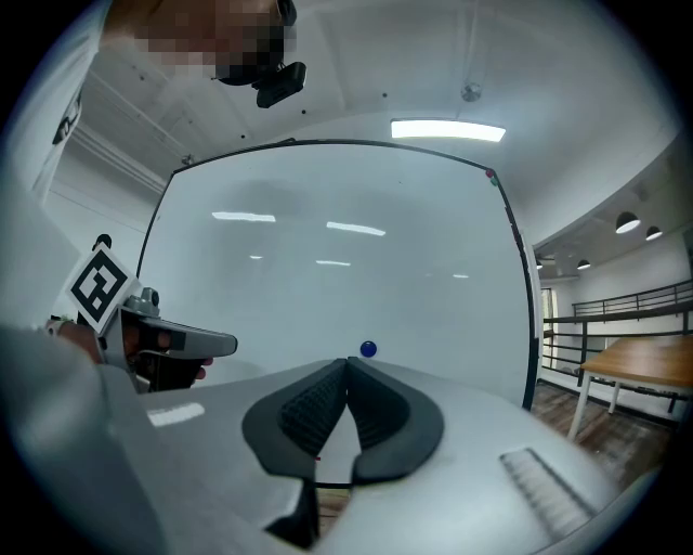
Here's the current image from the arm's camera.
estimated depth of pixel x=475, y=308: 12 inches.
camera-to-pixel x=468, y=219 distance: 14 inches.
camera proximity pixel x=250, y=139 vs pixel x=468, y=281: Pixel x=468, y=281.
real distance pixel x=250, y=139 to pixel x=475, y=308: 120 inches.
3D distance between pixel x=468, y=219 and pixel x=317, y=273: 15 inches.
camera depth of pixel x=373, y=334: 11 inches.
